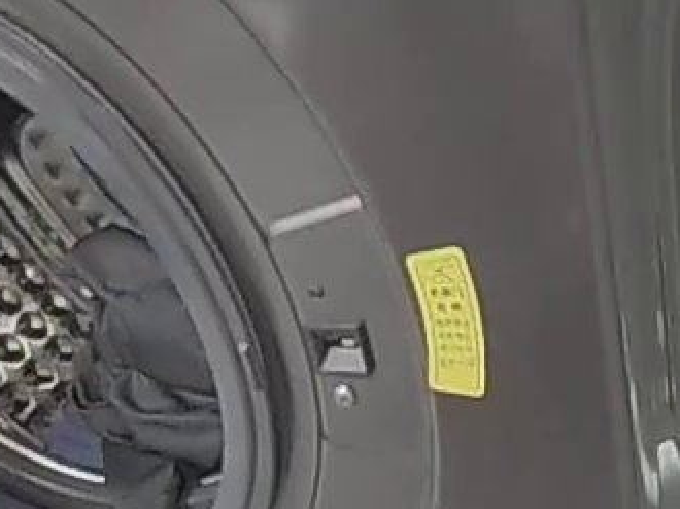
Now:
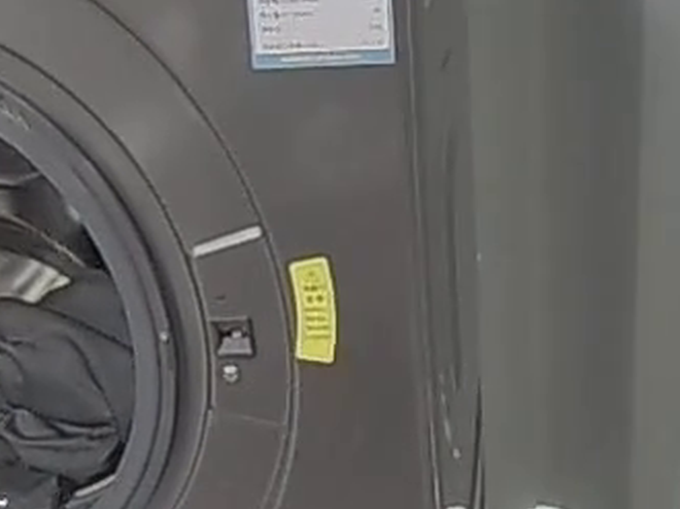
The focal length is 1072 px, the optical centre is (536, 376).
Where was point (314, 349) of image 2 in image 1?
[453, 376]
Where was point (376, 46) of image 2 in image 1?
out of view
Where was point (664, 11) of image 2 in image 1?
out of view
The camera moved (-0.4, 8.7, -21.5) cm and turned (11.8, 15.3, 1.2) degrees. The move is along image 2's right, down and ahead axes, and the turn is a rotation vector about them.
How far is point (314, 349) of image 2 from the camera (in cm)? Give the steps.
Same point in image 1: (453, 376)
Lens distortion: small
Without the rotation = (453, 376) rotated by (-11.8, -15.3, -1.2) degrees = (148, 613)
Shift in y = 613 - 349 = 264 px
Pixels from centre = 613 - 376 = 237 px
Depth = (focal length × move down - pixels from centre × move ahead) / shift = (1072 × 8.7 - 237 × (-21.5)) / 264 = (9326.4 - (-5095.5)) / 264 = 14421.9 / 264 = 54.6 cm
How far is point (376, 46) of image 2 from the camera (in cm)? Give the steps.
Same point in image 1: out of view, so can't triangulate
Estimated depth ≈ 48.6 cm
